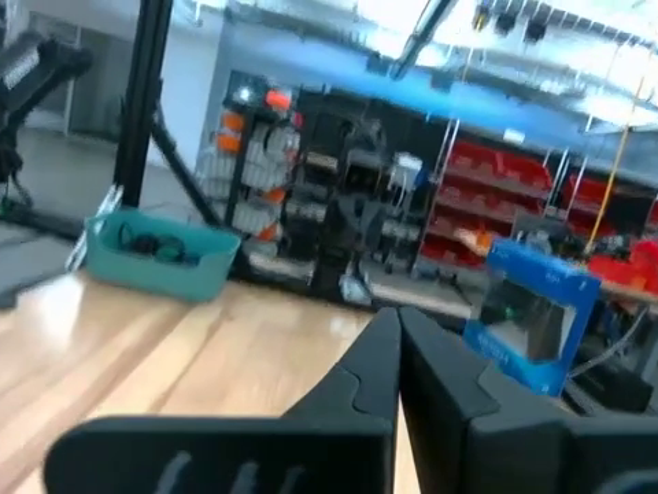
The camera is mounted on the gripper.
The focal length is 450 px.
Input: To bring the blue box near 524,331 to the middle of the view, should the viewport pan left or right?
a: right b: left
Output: a: right
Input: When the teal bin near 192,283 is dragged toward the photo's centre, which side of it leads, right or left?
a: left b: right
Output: b: right
